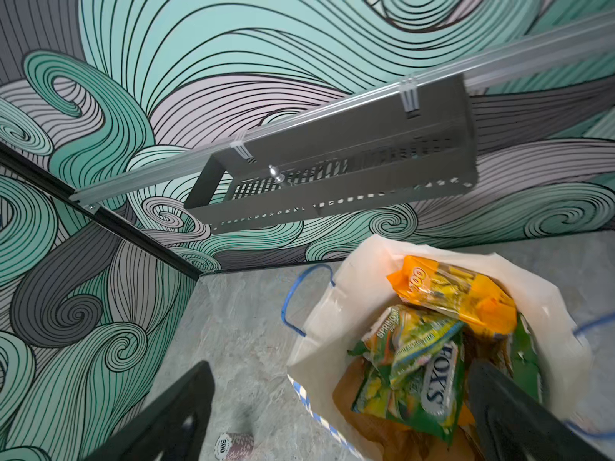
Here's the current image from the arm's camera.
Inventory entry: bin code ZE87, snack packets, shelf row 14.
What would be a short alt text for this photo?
Gripper above an open bag of snack packets
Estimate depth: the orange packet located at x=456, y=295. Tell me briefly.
Somewhere near 33 cm.
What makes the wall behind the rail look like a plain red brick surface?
The wall isn't red brick; it has a swirling wave pattern in teal, grey and black.
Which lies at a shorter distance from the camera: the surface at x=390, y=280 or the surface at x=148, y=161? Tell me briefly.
Going with the surface at x=390, y=280.
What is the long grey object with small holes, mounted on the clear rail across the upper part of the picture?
A perforated metal shelf or tray
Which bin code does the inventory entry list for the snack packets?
The entry lists bin code ZE87.
